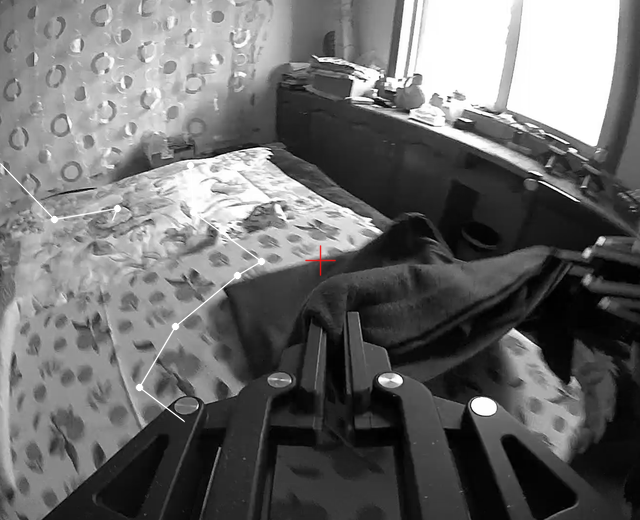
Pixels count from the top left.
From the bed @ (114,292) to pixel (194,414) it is thirty centimetres.
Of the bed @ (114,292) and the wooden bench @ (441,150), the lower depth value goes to the bed.
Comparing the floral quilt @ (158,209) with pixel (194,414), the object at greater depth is the floral quilt @ (158,209).
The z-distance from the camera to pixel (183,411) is seven centimetres.
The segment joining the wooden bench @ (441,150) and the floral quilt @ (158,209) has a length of one hundred thirteen centimetres.
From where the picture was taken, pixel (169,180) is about one hundred four centimetres away.
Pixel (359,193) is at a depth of one hundred sixty-three centimetres.
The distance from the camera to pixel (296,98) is one hundred seventy-four centimetres.
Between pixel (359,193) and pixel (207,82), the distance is one hundred sixteen centimetres.
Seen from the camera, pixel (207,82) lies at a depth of one hundred fifty-two centimetres.
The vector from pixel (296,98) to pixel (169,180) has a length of one hundred nine centimetres.
